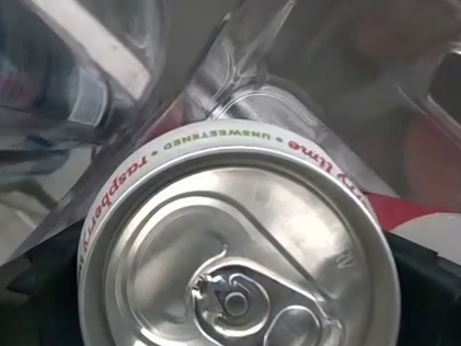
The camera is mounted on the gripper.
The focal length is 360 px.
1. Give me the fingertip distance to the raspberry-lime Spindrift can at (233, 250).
0.046 metres
